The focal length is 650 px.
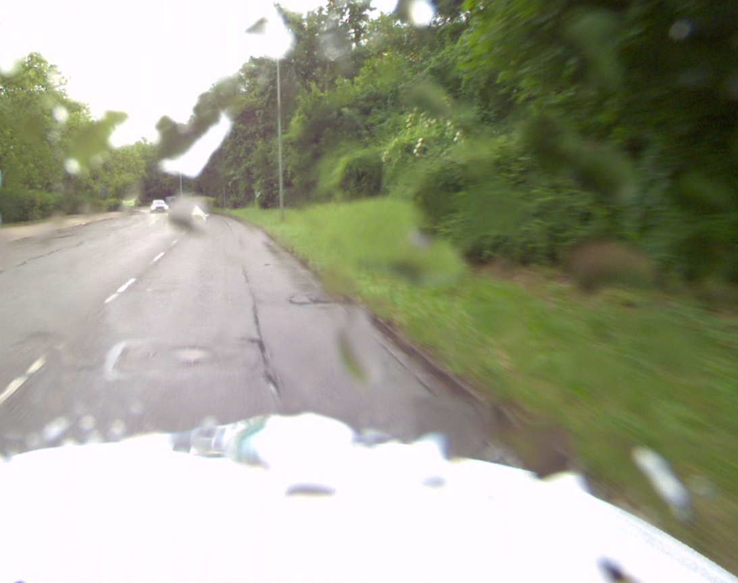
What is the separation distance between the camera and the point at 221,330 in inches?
291

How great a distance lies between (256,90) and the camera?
60.9 meters

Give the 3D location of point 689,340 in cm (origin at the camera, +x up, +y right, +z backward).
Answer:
(-28, 214, -531)

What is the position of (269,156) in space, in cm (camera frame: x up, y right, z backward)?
(980, -743, -4744)

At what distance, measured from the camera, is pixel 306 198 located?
42027 millimetres

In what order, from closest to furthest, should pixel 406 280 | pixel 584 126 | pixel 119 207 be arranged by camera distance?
pixel 406 280
pixel 584 126
pixel 119 207

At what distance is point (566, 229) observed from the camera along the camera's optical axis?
9.48 metres

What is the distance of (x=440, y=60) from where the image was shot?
34.4m

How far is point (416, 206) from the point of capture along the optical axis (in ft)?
41.6

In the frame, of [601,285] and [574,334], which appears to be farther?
[601,285]

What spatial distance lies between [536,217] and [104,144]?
174 ft

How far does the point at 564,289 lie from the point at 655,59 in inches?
103

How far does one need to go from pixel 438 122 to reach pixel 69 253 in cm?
1622

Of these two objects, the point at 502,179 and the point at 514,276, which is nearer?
the point at 514,276

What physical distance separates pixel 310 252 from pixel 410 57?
36.1 metres

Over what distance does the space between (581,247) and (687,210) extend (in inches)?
80.5

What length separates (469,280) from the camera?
894cm

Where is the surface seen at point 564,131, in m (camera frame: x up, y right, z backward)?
(2.27, 2.66, -9.92)

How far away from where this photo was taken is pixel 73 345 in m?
6.47

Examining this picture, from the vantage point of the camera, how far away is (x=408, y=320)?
720 cm

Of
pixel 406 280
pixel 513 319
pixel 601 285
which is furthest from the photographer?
pixel 406 280

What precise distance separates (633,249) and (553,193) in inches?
101
